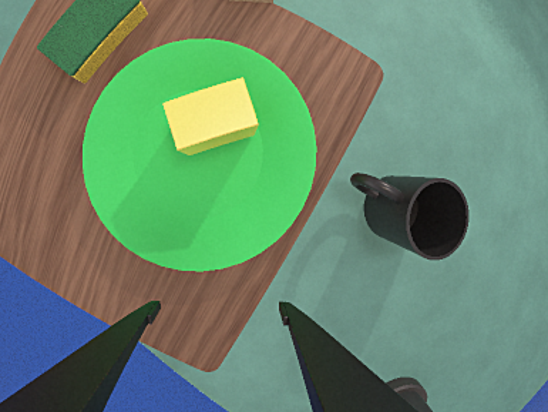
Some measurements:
What do the fingertips have to move, sideways, up/down and forward/back, to reach the plate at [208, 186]?
(1) left: 1.7 cm, down: 5.8 cm, forward: 13.6 cm
(2) left: 1.7 cm, up: 5.8 cm, forward: 13.6 cm
-> (2) left: 1.7 cm, up: 5.8 cm, forward: 13.6 cm
What do the fingertips have to move, sideways, up/down and forward/back, to reach the mug?
(1) right: 19.7 cm, down: 3.8 cm, forward: 11.5 cm
(2) left: 19.7 cm, up: 3.8 cm, forward: 11.5 cm
(3) left: 19.7 cm, down: 3.8 cm, forward: 11.5 cm
(4) right: 19.7 cm, up: 3.8 cm, forward: 11.5 cm
-> (4) right: 19.7 cm, up: 3.8 cm, forward: 11.5 cm
What do the fingertips have to move, sideways, up/down and forward/back, to reach the sponge at [91, 29]?
(1) right: 12.5 cm, down: 21.4 cm, forward: 10.5 cm
(2) right: 12.5 cm, up: 21.4 cm, forward: 10.5 cm
(3) left: 12.5 cm, up: 21.4 cm, forward: 10.5 cm
(4) left: 12.5 cm, down: 21.4 cm, forward: 10.5 cm
-> (3) left: 12.5 cm, up: 21.4 cm, forward: 10.5 cm
